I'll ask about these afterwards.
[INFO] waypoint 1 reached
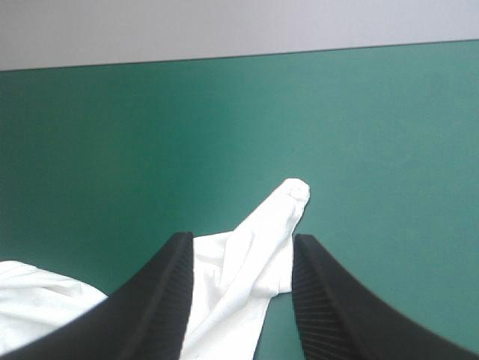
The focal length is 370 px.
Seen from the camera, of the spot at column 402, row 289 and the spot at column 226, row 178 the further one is the spot at column 226, row 178.
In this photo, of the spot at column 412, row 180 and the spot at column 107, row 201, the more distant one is the spot at column 107, row 201.
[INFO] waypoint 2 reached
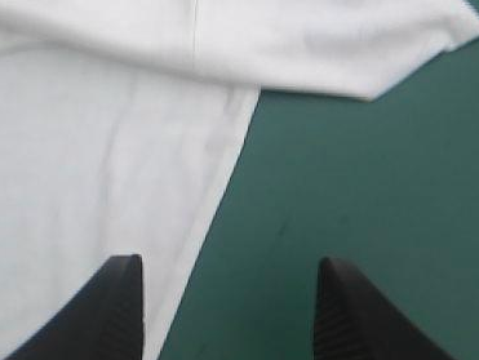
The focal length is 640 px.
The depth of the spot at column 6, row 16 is 40.0 centimetres.
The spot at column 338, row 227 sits 38.3 centimetres from the camera.
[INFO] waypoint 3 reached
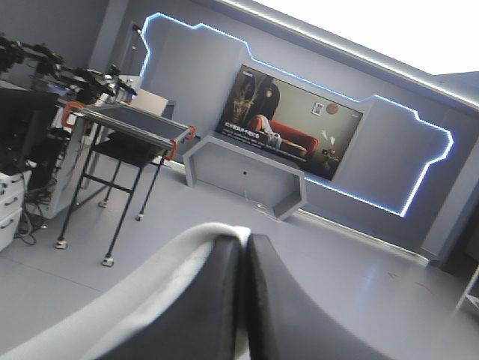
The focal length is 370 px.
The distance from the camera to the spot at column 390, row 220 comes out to 562.4 centimetres.
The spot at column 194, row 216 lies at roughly 416.0 centimetres from the camera.
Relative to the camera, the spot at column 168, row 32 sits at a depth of 530.5 centimetres.
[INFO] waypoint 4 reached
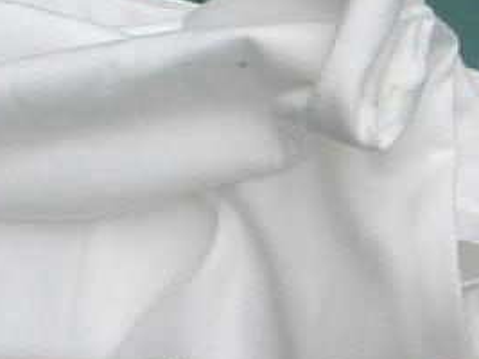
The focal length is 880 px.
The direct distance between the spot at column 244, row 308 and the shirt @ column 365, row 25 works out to 10.1 centimetres.
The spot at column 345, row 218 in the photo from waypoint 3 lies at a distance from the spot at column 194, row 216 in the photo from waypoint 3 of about 259.5 centimetres.
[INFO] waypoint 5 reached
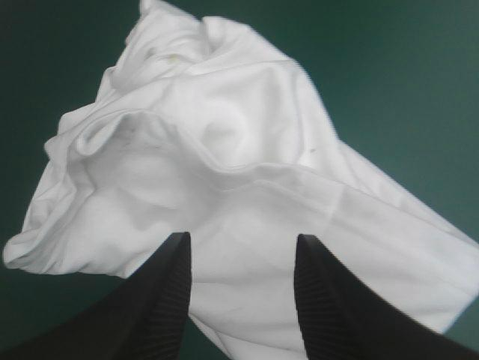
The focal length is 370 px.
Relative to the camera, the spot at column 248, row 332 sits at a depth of 22.7 centimetres.
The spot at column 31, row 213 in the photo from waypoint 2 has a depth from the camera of 39.2 centimetres.
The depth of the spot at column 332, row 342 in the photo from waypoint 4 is 25.3 centimetres.
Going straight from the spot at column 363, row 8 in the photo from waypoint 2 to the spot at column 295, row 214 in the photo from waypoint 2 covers 13.5 centimetres.
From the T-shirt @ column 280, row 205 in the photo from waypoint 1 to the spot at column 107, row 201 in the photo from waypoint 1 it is 21.8 centimetres.
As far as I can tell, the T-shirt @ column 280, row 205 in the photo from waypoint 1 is 41.1 centimetres from the camera.
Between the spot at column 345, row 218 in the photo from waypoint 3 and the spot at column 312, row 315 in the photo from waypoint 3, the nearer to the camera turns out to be the spot at column 312, row 315 in the photo from waypoint 3.
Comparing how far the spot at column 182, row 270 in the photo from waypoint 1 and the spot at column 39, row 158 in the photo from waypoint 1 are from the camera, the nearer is the spot at column 182, row 270 in the photo from waypoint 1.
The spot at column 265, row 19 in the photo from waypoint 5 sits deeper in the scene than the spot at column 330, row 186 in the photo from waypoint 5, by 5.2 centimetres.
